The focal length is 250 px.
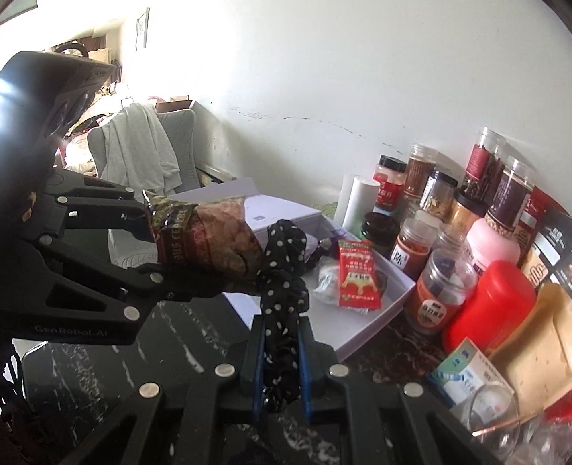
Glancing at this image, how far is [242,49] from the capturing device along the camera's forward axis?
68.3 centimetres

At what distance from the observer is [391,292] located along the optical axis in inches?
14.61

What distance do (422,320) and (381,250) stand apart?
0.15 metres

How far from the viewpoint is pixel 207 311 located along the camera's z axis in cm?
32.2

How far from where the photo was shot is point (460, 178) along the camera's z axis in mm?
407

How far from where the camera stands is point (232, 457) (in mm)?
165

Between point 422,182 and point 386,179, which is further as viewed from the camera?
point 386,179

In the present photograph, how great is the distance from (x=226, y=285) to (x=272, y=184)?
70.1 cm

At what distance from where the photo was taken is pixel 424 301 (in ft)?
1.00

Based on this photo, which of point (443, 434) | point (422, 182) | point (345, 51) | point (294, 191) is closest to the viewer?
point (443, 434)

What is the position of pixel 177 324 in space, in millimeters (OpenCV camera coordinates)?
(-148, 122, 295)

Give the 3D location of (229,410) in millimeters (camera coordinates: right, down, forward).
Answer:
(-17, 53, 59)

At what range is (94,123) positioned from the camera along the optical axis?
1512 mm

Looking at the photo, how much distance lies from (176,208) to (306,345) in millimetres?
99

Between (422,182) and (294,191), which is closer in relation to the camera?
(422,182)

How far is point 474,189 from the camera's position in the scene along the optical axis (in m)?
0.35

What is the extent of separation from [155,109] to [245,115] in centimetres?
42.4

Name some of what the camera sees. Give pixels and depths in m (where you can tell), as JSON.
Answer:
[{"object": "red sachet", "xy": [357, 278], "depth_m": 0.332}, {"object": "clear crinkled packet", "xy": [326, 278]}, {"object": "black polka-dot cloth", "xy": [284, 269], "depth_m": 0.121}]
